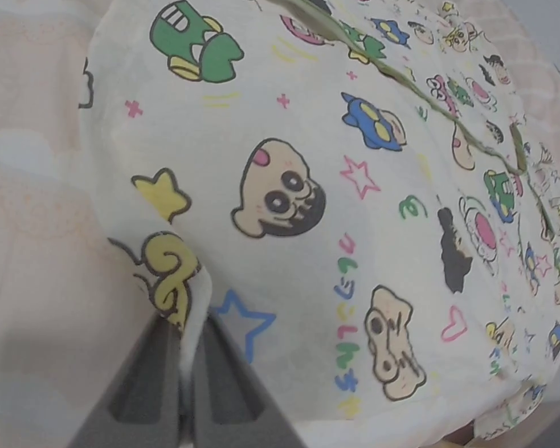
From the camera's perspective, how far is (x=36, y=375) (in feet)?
0.217

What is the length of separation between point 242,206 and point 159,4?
10.3 centimetres

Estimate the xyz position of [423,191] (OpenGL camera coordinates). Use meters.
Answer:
(0.087, 0.016, -0.178)

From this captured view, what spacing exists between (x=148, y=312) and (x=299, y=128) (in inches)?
4.03

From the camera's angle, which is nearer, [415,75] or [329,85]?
[329,85]

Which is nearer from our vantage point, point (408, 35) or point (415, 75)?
point (415, 75)

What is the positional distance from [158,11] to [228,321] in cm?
13.5

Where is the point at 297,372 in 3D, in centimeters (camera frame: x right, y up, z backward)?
(0.9, -5.6, -11.3)

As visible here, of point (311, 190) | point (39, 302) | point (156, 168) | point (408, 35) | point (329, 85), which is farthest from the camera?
point (408, 35)

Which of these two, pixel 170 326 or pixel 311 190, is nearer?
pixel 170 326

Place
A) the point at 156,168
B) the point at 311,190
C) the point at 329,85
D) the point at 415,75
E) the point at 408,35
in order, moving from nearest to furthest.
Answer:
the point at 156,168
the point at 311,190
the point at 329,85
the point at 415,75
the point at 408,35

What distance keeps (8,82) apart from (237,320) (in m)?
0.127

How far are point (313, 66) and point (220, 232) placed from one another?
0.115 meters

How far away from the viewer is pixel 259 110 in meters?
0.128

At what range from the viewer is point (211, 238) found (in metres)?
0.103

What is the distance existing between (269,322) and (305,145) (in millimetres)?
78

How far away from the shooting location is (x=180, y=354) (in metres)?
0.074

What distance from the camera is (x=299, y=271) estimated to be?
12.0 cm

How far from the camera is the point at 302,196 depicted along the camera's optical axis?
0.418ft

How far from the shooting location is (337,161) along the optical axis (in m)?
0.145

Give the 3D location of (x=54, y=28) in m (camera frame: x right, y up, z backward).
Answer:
(-0.097, 0.086, -0.086)

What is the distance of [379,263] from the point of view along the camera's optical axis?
0.145 m

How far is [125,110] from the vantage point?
0.094 meters
